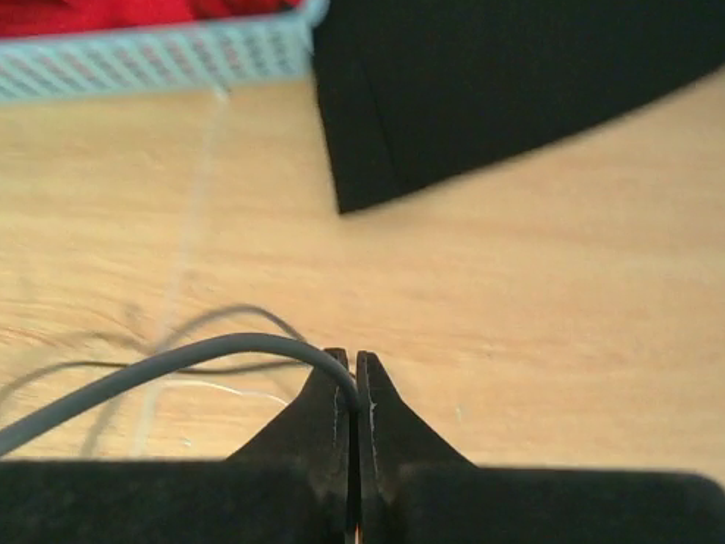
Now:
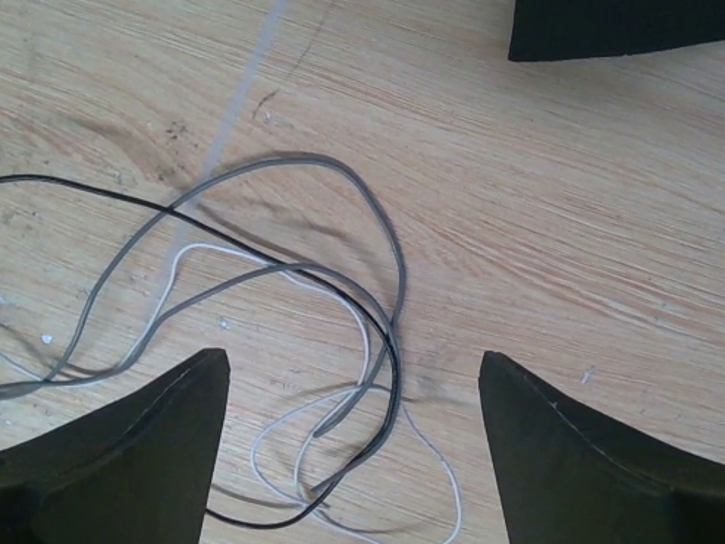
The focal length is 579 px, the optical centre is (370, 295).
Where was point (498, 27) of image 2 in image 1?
[328, 200]
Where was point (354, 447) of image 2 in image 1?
hidden
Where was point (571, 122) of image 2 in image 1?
[391, 244]
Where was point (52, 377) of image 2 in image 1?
hidden
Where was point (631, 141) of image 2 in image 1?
[432, 247]
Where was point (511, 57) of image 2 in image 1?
[340, 216]
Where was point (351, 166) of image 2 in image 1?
[258, 305]
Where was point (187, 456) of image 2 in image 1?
on the gripper
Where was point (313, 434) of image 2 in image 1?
hidden
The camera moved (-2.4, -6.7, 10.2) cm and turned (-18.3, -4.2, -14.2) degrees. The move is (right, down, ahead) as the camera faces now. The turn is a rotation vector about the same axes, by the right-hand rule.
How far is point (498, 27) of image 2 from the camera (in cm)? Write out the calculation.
Match in image 1: (328, 200)
Lens distortion: small
With the camera's turn undone = (328, 200) rotated by (18.3, 4.2, 14.2) degrees = (420, -9)
Shift in x = 420 - 498 = -78 px
Pixels from centre = 420 - 370 = 50 px
Depth = (focal length * move right - pixels from centre * move ahead) / shift = (579 * (-2.4) - 50 * 10.2) / (-78) = (-1389.6 - 510) / (-78) = -1899.6 / (-78) = 24.4 cm
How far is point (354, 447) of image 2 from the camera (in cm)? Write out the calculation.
Match in image 1: hidden, so can't triangulate
Estimated depth ~ 28.8 cm
